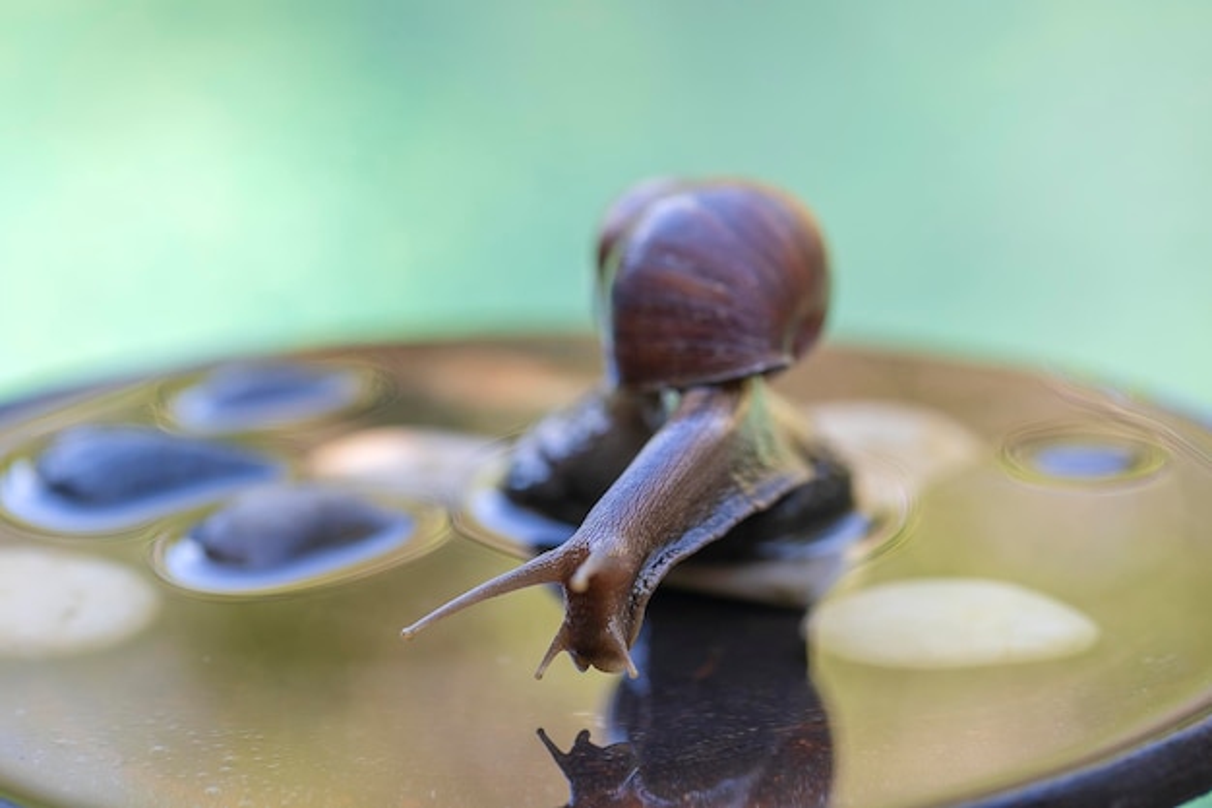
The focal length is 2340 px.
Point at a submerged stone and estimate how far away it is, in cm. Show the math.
Location: (138, 466)
Edges: (35, 467), (275, 466)
Size in the image = √((275 - 35)² + (467 - 466)²) = 240 px
Real size ≈ 4.1 cm
Distance from the camera = focal length · real size / size in the image = 2340 · 4.1 / 240 = 40.0 cm
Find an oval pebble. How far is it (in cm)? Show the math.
Location: (949, 624)
Edges: (810, 624), (1096, 628)
Size in the image = √((1096 - 810)² + (628 - 624)²) = 286 px
Real size ≈ 4.2 cm
Distance from the camera = focal length · real size / size in the image = 2340 · 4.2 / 286 = 34.4 cm
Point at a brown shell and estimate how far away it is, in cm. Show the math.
Location: (709, 283)
Edges: (608, 312), (823, 250)
Size in the image = √((823 - 608)² + (312 - 250)²) = 224 px
Real size ≈ 3.4 cm
Distance from the camera = focal length · real size / size in the image = 2340 · 3.4 / 224 = 35.5 cm
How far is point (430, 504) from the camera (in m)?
0.39
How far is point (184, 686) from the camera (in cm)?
32.9
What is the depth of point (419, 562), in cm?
36.6
